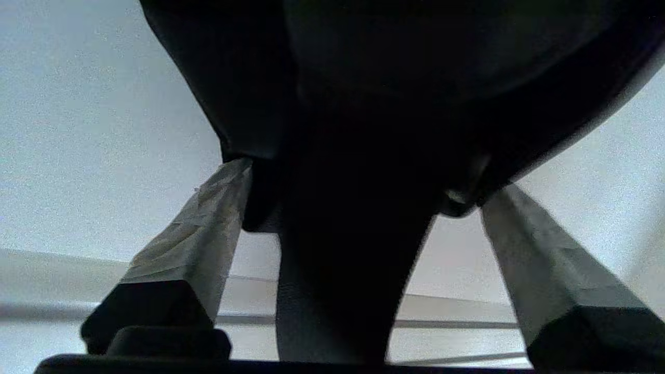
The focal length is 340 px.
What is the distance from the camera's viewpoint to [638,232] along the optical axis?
458 mm

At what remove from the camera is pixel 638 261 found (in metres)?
0.455

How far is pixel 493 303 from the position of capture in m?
0.357
